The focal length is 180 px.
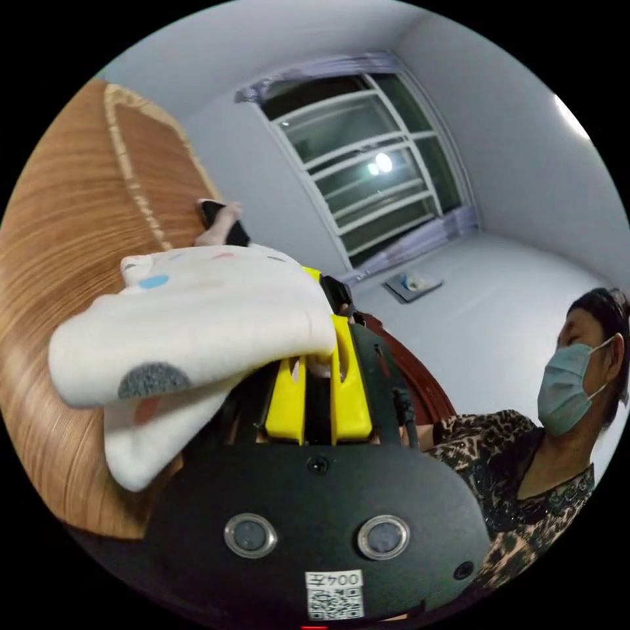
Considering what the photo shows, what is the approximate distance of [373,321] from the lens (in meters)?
2.134

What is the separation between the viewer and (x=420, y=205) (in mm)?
2596

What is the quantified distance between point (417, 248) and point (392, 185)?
3.682 feet

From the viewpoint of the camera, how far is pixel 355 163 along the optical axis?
2.107 metres

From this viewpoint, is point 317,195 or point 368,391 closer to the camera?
point 368,391

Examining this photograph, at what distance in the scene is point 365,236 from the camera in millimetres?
2745

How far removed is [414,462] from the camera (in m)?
0.044

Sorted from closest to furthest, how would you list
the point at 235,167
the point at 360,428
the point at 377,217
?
the point at 360,428 < the point at 235,167 < the point at 377,217

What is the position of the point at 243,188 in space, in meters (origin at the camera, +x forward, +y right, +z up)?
(1.981, -1.011, 1.768)

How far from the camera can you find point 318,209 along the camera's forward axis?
2.347m

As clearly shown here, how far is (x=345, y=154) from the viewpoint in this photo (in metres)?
2.032

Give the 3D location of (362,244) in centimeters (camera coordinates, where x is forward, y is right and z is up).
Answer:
(280.6, 70.6, 123.0)

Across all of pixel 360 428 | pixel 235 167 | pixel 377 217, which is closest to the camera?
pixel 360 428

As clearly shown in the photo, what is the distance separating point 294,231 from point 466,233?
10.787ft

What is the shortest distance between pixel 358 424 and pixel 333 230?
2830mm

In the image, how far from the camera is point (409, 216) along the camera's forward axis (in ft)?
8.778

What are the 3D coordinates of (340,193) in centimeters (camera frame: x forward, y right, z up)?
(237.5, 31.8, 188.2)

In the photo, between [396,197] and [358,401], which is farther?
[396,197]

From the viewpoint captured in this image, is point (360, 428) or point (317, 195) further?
point (317, 195)

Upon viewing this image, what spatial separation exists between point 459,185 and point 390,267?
2.168 meters

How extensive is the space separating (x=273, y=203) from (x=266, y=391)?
272.1 cm

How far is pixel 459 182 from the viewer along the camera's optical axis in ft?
6.985

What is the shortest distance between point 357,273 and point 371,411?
109.97 inches
